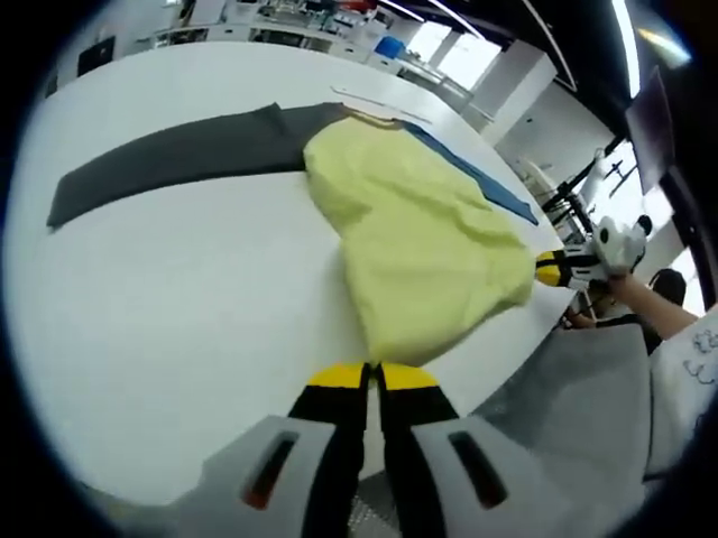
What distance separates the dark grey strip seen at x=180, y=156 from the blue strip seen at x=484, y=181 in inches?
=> As the crow flies, the dark grey strip seen at x=180, y=156 to the blue strip seen at x=484, y=181 is 21.5 inches.
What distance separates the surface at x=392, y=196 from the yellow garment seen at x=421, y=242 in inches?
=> As the crow flies, the surface at x=392, y=196 to the yellow garment seen at x=421, y=242 is 2.6 inches.
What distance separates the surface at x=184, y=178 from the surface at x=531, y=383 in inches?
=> As the crow flies, the surface at x=184, y=178 to the surface at x=531, y=383 is 16.9 inches.
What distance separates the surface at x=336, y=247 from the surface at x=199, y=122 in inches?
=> As the crow flies, the surface at x=336, y=247 to the surface at x=199, y=122 is 9.8 inches.
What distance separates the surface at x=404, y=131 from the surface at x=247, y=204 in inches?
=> As the crow flies, the surface at x=404, y=131 to the surface at x=247, y=204 is 13.6 inches.
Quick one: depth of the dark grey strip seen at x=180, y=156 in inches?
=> The dark grey strip seen at x=180, y=156 is at a depth of 6.5 inches.
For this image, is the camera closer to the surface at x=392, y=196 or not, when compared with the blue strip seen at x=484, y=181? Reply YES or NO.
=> YES
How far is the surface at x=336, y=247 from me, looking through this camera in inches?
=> The surface at x=336, y=247 lies at roughly 7.6 inches from the camera.
